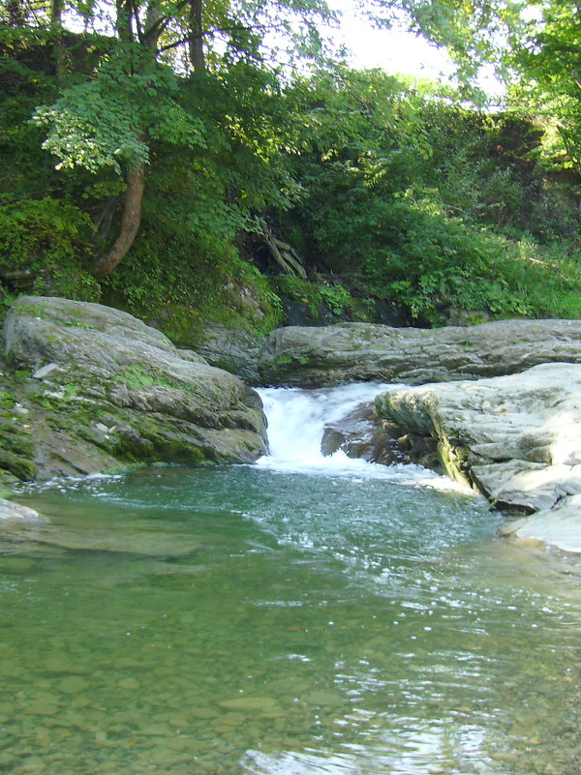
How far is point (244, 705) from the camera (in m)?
2.68
